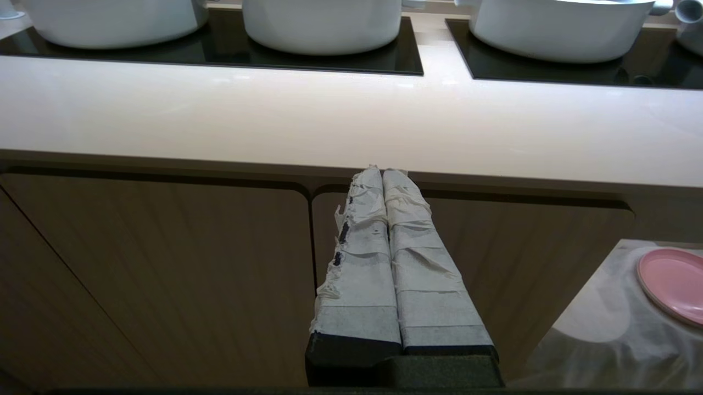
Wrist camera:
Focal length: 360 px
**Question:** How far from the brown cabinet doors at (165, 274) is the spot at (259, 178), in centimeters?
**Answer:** 27 centimeters

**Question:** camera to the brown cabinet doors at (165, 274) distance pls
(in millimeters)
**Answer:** 566 millimeters

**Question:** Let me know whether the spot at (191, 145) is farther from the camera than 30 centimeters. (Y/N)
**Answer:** Y

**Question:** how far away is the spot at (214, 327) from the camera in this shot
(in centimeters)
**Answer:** 66 centimeters

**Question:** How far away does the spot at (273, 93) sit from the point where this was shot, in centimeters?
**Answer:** 55 centimeters

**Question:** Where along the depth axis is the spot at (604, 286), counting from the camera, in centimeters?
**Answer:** 81 centimeters

